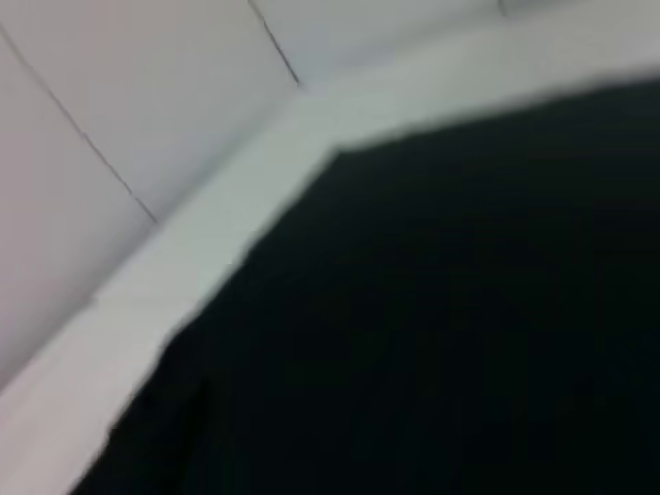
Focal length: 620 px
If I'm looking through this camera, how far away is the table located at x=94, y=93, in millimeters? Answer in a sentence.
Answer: I'd estimate 925 mm.
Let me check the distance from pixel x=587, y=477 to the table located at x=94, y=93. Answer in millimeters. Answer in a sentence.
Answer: My estimate is 855 mm.
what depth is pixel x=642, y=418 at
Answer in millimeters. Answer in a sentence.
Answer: Its depth is about 306 mm.
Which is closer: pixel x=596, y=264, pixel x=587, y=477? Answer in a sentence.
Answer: Pretty sure it's pixel x=587, y=477.
